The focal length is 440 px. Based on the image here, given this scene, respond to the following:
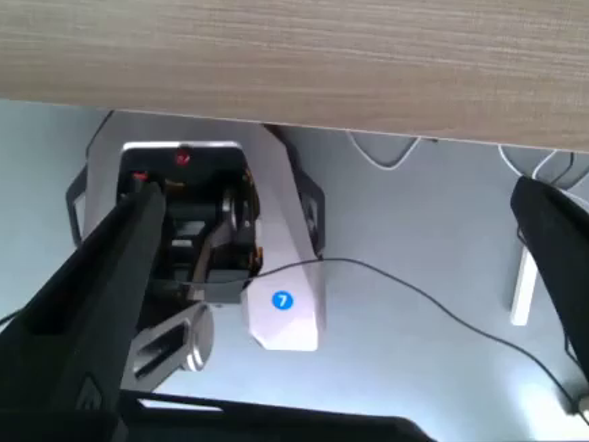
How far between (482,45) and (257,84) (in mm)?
179

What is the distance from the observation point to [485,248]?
109.6cm

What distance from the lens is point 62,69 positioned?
37.9cm

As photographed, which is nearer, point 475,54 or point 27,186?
point 475,54

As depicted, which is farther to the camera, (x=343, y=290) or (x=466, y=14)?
(x=343, y=290)

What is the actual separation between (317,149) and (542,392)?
88.5 centimetres

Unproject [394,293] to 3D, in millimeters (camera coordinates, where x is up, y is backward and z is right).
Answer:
(-189, -1145, 260)

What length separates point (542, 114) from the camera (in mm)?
345

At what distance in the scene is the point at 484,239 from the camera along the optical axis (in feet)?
3.58

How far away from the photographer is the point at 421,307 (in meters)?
1.15

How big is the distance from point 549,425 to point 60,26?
141.0 centimetres

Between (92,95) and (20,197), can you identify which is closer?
(92,95)

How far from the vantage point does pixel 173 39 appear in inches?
14.25

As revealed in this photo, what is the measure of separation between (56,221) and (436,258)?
1.01 metres

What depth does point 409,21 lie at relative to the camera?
1.109ft

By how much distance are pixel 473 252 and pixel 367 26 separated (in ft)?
2.90

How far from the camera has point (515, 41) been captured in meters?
0.33

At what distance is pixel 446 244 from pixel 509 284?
0.20 meters

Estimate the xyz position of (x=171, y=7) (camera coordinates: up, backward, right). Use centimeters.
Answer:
(17.3, -35.6, -10.0)

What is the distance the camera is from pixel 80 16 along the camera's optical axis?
0.37 m

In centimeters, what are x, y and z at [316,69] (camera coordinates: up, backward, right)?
(12.2, -35.5, 1.7)
